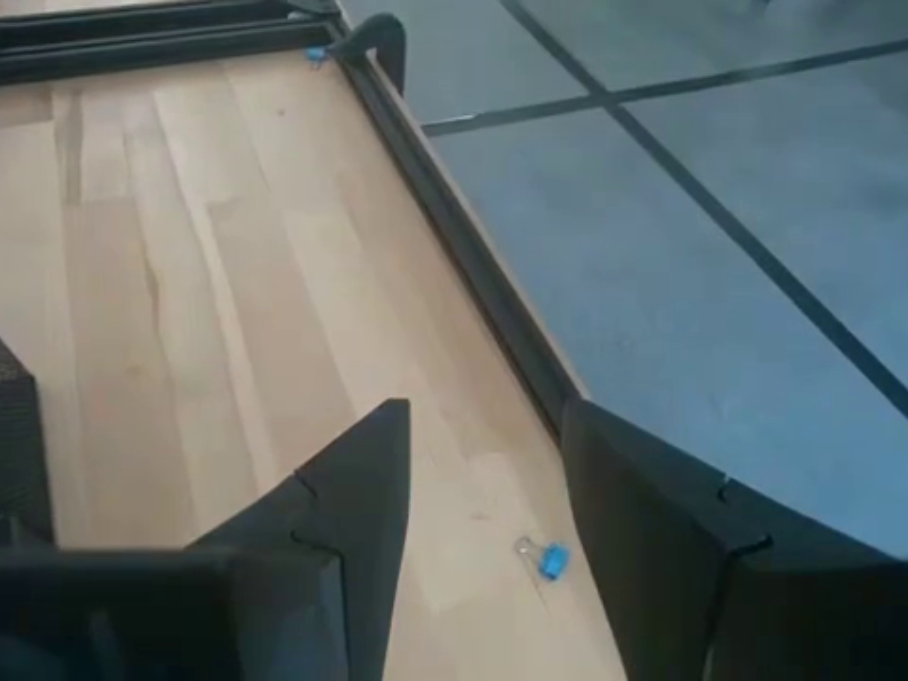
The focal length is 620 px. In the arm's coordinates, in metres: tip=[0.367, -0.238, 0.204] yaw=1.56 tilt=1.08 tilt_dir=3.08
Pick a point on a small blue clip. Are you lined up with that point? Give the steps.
Small blue clip: pixel (543, 557)
Going straight down, the gripper lands: below the picture
Offset right in the picture ≈ 0.070 m
Offset up in the picture ≈ 0.061 m
Picture right, in the arm's axes = (cos(yaw), sin(yaw)) = (cos(1.56), sin(1.56)) = (0.011, 1.000)
Picture up, in the arm's axes = (-sin(yaw), cos(yaw)) = (-1.000, 0.011)
Move = offset right · picture right + offset up · picture up = 0.070 · (0.011, 1.000) + 0.061 · (-1.000, 0.011) = (-0.060, 0.071) m
Target = tip + move = (0.367, -0.238) + (-0.060, 0.071) = (0.307, -0.167) m
Length of the move = √((-0.060)² + 0.071²) = 0.093 m
Lined up (within 0.02 m)? 0.093 ≥ 0.02, so no
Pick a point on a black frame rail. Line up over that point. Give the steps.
Black frame rail: pixel (449, 216)
Going straight down, the gripper lands: below the picture
Offset right in the picture ≈ 0.025 m
Offset up in the picture ≈ 0.290 m
Picture right, in the arm's axes = (cos(yaw), sin(yaw)) = (cos(1.56), sin(1.56)) = (0.011, 1.000)
Picture up, in the arm's axes = (-sin(yaw), cos(yaw)) = (-1.000, 0.011)
Move = offset right · picture right + offset up · picture up = 0.025 · (0.011, 1.000) + 0.290 · (-1.000, 0.011) = (-0.290, 0.028) m
Target = tip + move = (0.367, -0.238) + (-0.290, 0.028) = (0.077, -0.210) m
Length of the move = √((-0.290)² + 0.028²) = 0.291 m
Lined up before moving (within 0.02 m)? 0.291 ≥ 0.02, so no
